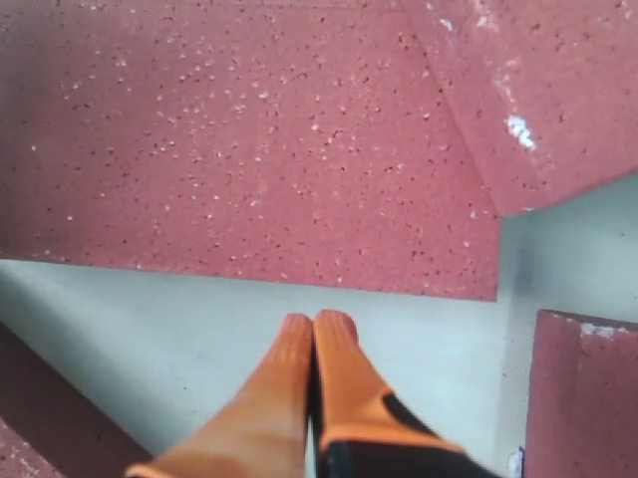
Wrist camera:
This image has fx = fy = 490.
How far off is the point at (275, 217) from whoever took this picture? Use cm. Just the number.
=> 19.1
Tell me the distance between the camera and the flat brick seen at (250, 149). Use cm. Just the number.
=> 19.3
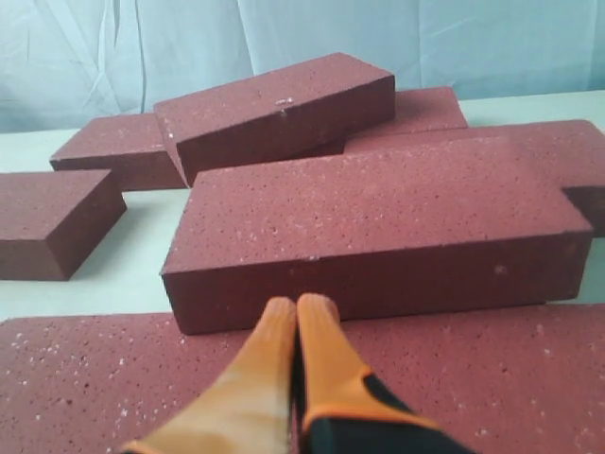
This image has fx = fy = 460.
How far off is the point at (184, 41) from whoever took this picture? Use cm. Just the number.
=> 69.7
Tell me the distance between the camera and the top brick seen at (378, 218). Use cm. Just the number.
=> 28.2
